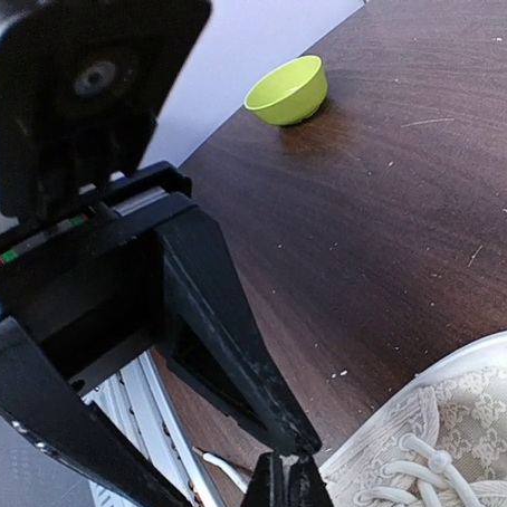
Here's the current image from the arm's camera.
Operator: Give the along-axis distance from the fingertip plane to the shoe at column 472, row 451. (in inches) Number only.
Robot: 1.3
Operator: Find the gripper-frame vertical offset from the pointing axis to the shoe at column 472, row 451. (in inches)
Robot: down: 1.8
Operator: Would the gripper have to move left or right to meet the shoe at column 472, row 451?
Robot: right
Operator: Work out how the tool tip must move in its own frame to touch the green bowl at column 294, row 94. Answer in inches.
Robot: right: 0.4, up: 4.1, forward: 15.2
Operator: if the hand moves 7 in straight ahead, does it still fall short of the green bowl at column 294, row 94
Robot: Yep
